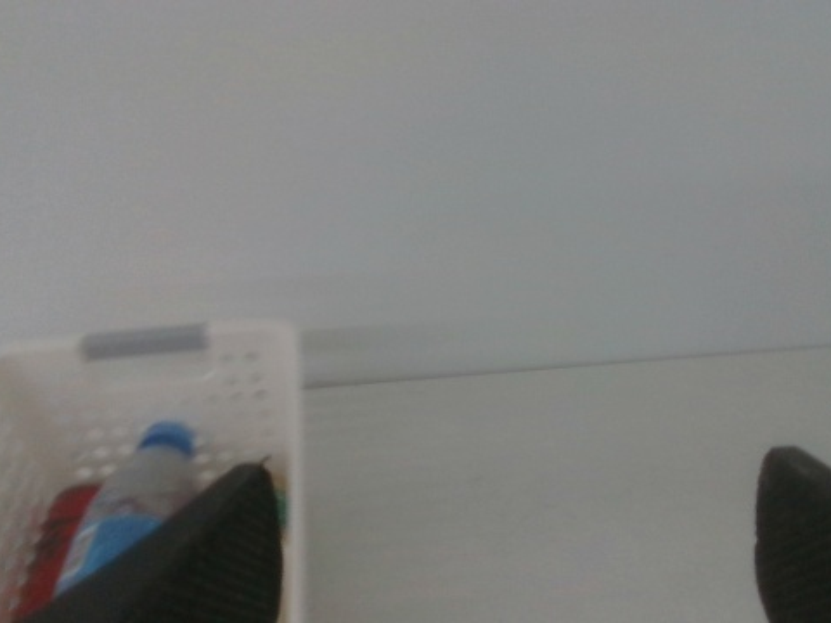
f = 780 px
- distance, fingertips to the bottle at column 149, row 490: 0.407 m.
